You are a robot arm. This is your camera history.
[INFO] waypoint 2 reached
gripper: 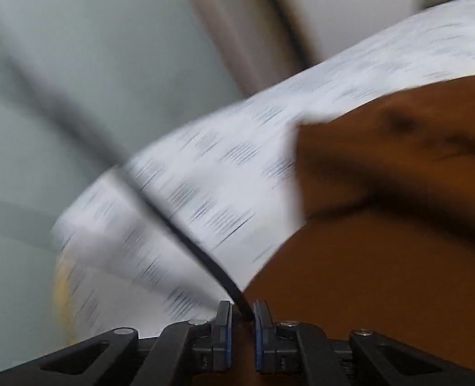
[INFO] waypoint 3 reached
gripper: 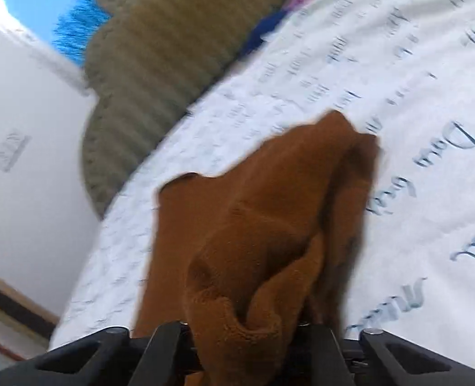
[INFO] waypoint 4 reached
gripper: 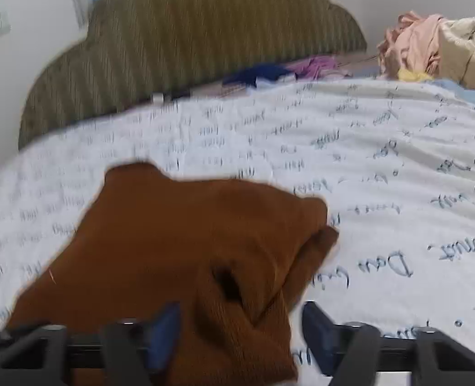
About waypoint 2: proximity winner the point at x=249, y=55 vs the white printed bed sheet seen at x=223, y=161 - the white printed bed sheet seen at x=223, y=161
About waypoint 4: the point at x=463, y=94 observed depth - 51.9 centimetres
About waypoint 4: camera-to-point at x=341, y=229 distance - 26.7 centimetres
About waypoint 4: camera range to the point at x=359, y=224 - 26.7 centimetres
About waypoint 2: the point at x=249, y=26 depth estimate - 119.0 centimetres
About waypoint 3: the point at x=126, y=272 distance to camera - 45.7 centimetres
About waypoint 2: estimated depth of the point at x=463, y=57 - 30.6 centimetres
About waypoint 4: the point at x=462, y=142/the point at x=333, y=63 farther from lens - the point at x=333, y=63
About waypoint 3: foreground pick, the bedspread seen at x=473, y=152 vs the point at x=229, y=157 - the bedspread seen at x=473, y=152
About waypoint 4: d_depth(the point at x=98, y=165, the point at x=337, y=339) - 44.8 centimetres
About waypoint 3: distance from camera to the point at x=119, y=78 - 126.8 centimetres
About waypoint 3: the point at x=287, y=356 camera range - 9.4 centimetres
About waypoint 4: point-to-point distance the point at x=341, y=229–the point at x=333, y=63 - 108.8 centimetres
